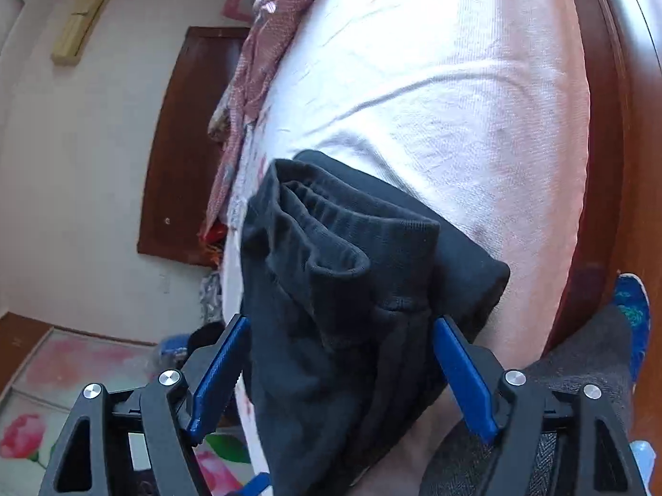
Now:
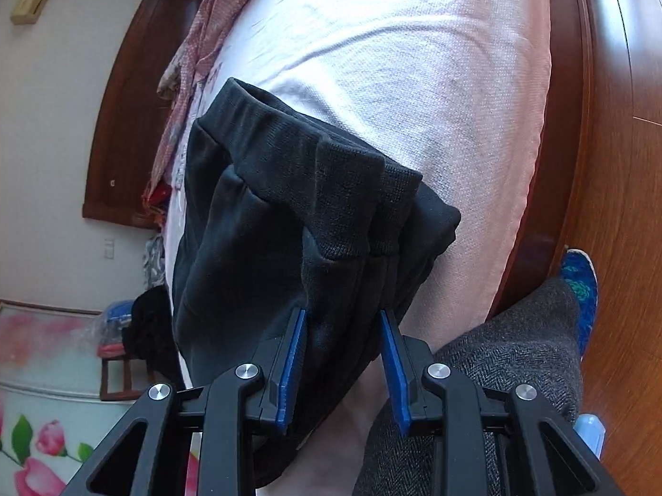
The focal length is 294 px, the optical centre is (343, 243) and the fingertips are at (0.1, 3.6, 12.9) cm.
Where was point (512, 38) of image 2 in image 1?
[551, 75]
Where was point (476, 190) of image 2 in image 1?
[528, 237]
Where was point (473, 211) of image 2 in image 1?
[524, 258]
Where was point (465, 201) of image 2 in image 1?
[517, 249]
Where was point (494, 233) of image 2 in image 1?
[546, 276]
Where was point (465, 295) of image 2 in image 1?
[519, 338]
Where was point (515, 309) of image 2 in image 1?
[570, 342]
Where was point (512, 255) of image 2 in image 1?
[564, 292]
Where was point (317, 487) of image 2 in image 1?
out of view
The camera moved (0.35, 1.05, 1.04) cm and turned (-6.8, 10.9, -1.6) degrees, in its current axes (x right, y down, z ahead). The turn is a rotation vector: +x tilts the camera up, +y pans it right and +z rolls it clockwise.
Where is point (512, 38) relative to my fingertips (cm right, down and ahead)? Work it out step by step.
In image 1: (551, 75)
Lens distortion: too large to triangulate
Depth by eye: about 12.9 cm
Right of the camera: about 10.8 cm
Down from the camera: about -13.1 cm
From the fingertips = (right, down, depth) - fingertips = (10.8, -13.1, 12.9) - (0.1, 3.6, 12.9) = (10.7, -16.7, 0.0) cm
If I closed now, would that point be between the fingertips? no
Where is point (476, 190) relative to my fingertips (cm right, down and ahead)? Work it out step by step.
In image 1: (528, 237)
Lens distortion: too large to triangulate
Depth by eye: about 15.0 cm
Right of the camera: about 7.5 cm
Down from the camera: about -3.0 cm
From the fingertips = (right, down, depth) - fingertips = (7.5, -3.0, 15.0) - (0.1, 3.6, 12.9) = (7.4, -6.6, 2.1) cm
If I closed now, would that point be between the fingertips? no
